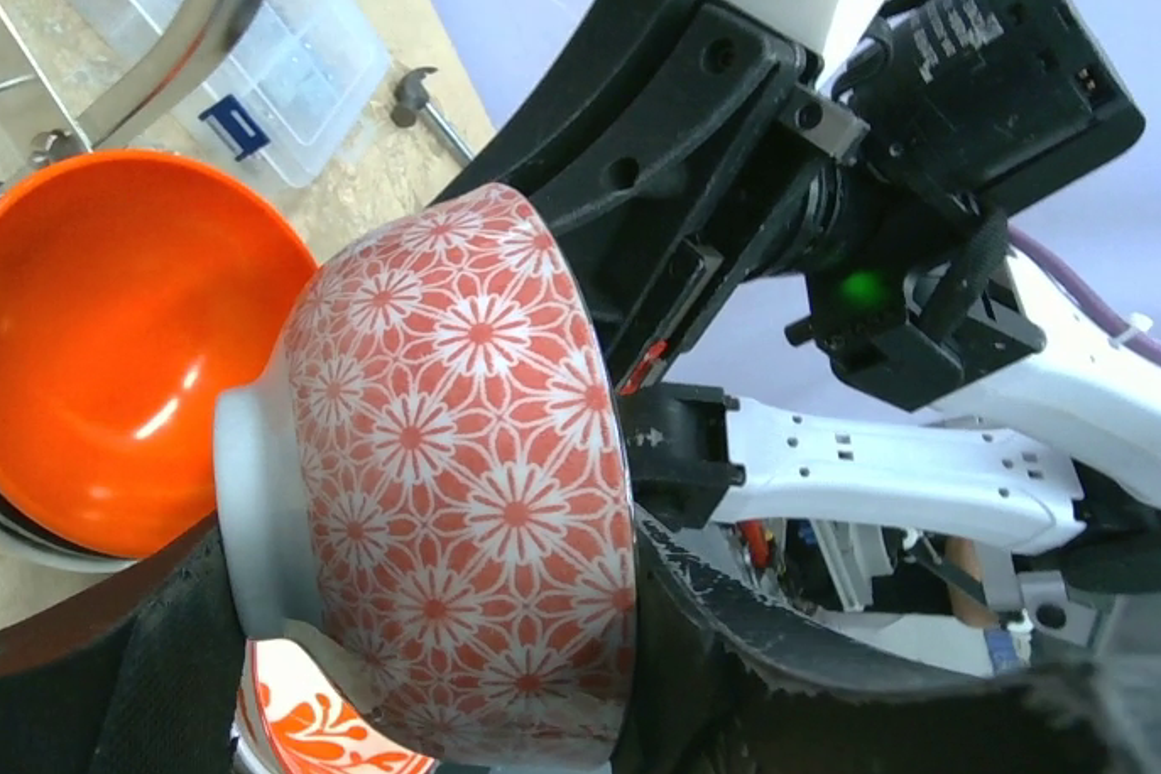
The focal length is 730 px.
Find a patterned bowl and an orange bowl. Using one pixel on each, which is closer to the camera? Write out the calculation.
Patterned bowl: at (419, 462), depth: about 9.2 cm
Orange bowl: at (130, 272), depth: about 22.0 cm
Comparison: 9.2 < 22.0
Closer to the camera: patterned bowl
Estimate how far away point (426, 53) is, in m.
0.56
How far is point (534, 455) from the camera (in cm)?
9.1
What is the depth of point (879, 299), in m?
0.26
